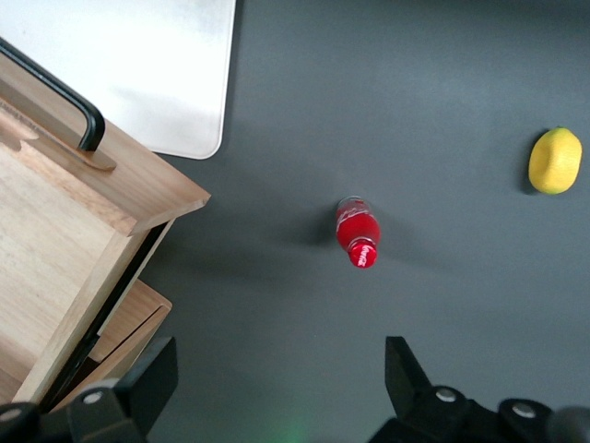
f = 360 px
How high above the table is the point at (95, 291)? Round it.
About 11 inches.
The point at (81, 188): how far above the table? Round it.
About 12 inches.
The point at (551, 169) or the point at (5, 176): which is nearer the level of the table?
The point at (551, 169).
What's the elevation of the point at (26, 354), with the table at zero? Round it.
About 8 inches.
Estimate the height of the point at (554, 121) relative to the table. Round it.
About 0 inches.
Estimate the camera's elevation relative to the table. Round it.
About 21 inches.
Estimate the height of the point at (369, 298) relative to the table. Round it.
About 0 inches.
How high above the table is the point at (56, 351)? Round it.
About 11 inches.
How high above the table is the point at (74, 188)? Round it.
About 12 inches.
